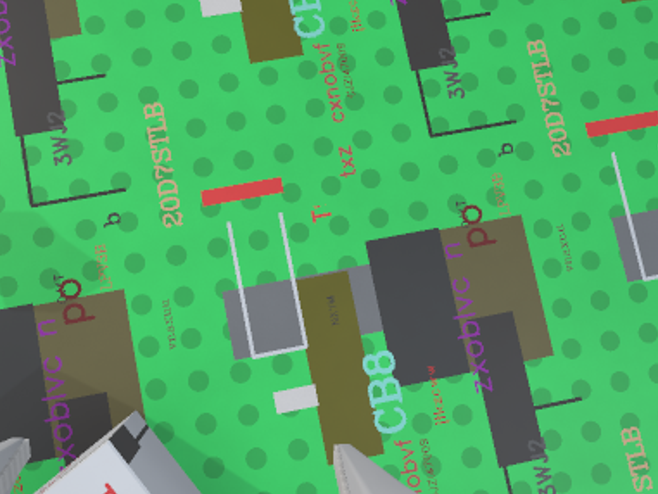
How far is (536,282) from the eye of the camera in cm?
24.4

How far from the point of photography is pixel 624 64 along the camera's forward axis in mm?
263

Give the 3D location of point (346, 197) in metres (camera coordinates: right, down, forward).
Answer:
(0.007, -0.023, 0.233)

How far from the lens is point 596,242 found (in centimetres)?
25.1

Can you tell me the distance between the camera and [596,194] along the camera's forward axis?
25.4cm

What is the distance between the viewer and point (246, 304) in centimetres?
22.0

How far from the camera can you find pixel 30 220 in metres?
0.207

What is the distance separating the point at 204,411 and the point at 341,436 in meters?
0.062

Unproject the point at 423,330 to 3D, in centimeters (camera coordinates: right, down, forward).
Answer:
(4.2, 3.9, 23.3)

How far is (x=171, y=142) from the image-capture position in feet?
0.726

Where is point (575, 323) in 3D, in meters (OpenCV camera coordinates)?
(0.113, 0.036, 0.246)

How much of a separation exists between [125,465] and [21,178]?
13.5cm

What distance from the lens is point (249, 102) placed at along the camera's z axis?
229 mm

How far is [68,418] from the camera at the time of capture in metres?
0.202
